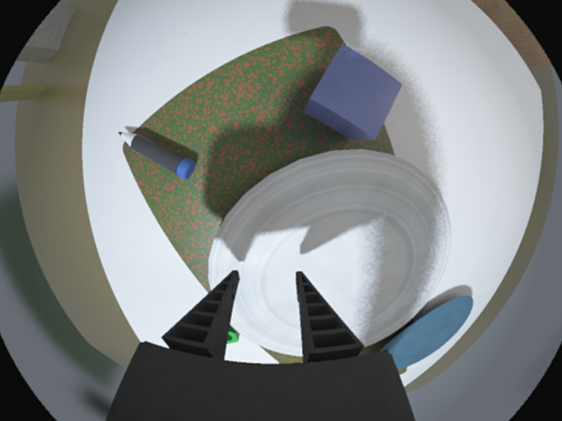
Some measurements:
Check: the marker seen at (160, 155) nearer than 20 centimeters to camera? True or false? true
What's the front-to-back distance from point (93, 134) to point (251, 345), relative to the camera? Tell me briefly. The gap is 9 centimeters.
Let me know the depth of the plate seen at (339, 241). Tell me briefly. I'd say 15 centimeters.
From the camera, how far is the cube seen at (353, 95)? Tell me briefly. 8 centimeters or so.
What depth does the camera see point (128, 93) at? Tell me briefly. Approximately 12 centimeters.
